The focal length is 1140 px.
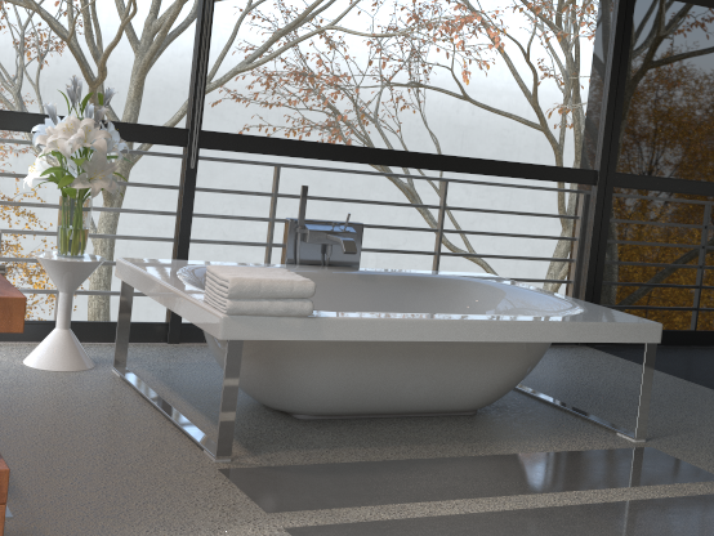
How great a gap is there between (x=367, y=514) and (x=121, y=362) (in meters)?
1.90

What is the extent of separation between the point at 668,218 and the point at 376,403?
8.51 feet

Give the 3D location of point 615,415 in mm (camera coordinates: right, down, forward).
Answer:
(1184, 673, 5261)

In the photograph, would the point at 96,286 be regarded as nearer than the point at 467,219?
No

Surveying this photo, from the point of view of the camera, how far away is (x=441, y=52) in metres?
8.02

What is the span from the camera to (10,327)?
2659mm

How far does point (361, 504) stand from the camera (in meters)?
3.67

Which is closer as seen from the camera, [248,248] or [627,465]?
[627,465]

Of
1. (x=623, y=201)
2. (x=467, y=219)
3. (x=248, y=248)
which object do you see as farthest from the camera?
(x=467, y=219)

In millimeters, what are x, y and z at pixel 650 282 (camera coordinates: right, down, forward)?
(1688, 85, 6547)

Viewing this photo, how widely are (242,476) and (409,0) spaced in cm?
485

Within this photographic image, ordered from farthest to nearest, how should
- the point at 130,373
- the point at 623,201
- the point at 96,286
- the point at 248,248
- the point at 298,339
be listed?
the point at 96,286
the point at 248,248
the point at 623,201
the point at 130,373
the point at 298,339

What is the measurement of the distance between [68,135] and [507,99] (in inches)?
170

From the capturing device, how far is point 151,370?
17.1 ft

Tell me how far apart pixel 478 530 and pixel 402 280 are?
2102 millimetres

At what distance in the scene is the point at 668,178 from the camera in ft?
21.1

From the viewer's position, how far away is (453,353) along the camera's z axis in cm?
460

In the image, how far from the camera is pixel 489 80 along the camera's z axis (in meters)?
8.32

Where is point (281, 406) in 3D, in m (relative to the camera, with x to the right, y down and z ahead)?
(-0.29, 0.54, 4.56)

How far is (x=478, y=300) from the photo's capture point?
18.1 ft

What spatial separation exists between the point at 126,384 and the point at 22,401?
529 mm

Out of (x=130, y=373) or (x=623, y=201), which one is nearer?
(x=130, y=373)

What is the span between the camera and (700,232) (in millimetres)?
6198
